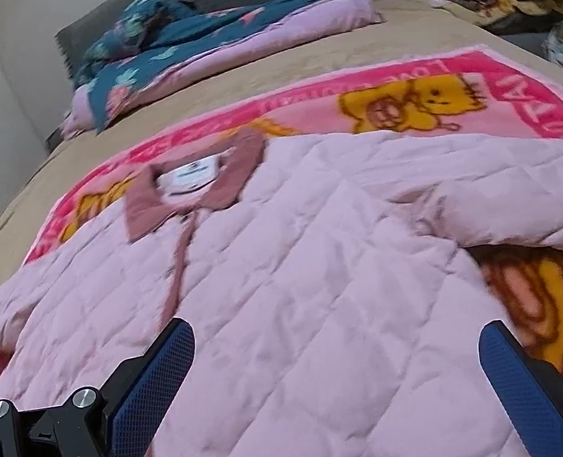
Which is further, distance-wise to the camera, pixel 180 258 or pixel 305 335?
pixel 180 258

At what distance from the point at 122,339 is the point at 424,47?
874mm

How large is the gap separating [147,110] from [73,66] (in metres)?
1.29

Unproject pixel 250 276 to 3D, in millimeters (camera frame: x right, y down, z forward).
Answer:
(-27, 41, 302)

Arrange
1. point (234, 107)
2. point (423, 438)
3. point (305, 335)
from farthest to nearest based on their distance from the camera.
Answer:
point (234, 107) > point (305, 335) > point (423, 438)

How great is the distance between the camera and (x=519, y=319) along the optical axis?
201mm

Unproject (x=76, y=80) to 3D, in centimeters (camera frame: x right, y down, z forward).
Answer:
(-117.5, -79.7, 159.1)

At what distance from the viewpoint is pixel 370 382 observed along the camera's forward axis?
19.6cm

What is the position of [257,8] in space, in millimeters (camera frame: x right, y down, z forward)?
(-133, -893, 1240)

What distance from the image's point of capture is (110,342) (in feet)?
1.00

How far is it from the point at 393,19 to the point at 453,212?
3.767ft

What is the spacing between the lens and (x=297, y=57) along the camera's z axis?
3.300 ft

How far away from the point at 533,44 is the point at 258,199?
1.57m

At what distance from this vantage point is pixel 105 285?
1.265 ft

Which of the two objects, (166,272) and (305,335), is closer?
(305,335)

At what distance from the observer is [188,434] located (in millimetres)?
213

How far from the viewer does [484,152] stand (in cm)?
27.8

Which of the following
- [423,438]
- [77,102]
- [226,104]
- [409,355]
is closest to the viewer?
[423,438]

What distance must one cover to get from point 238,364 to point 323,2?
1.31 m

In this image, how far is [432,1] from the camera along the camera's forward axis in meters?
1.27

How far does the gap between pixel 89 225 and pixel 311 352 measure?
1.508 ft

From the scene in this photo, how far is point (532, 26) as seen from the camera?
3.615 feet
